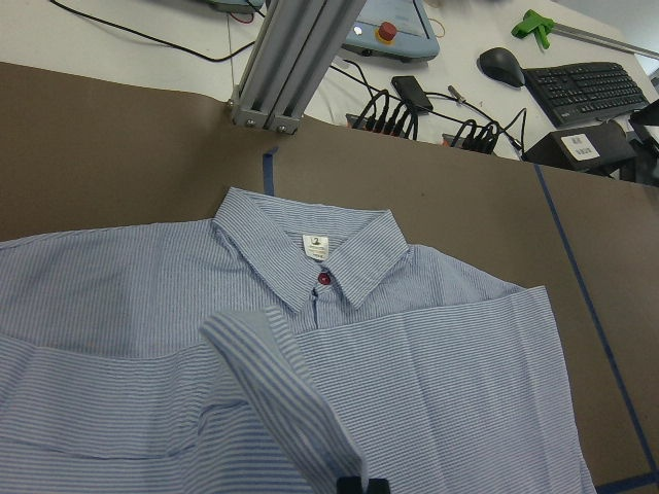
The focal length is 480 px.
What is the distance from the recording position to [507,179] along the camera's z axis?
24.56 inches

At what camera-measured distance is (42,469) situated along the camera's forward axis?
281 millimetres

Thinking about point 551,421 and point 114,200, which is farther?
point 551,421

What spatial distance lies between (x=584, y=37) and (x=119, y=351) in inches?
52.59

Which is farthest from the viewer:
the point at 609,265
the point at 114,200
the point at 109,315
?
the point at 609,265

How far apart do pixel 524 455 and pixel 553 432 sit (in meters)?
0.04

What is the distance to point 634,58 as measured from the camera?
4.355 ft

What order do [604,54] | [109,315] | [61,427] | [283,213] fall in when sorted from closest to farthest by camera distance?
[61,427] → [109,315] → [283,213] → [604,54]

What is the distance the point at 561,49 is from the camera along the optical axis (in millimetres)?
1131

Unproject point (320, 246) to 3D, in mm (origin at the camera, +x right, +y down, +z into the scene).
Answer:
(-9, -3, 444)

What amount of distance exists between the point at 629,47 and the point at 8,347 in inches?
61.90

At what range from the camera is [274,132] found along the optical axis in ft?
1.59

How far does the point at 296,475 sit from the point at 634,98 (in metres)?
1.29

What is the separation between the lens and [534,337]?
1.637 feet

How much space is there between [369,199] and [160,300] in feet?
0.78

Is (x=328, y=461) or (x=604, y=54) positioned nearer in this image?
(x=328, y=461)

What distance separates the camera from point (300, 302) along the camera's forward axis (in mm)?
403

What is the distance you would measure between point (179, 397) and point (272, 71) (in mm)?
275

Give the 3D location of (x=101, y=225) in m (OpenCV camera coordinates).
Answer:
(-0.175, -0.018, 0.367)

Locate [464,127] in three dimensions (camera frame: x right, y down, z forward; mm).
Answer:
(225, -205, 799)

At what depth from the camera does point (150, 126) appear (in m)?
0.43

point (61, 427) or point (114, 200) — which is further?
point (114, 200)

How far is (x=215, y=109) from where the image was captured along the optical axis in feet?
1.52
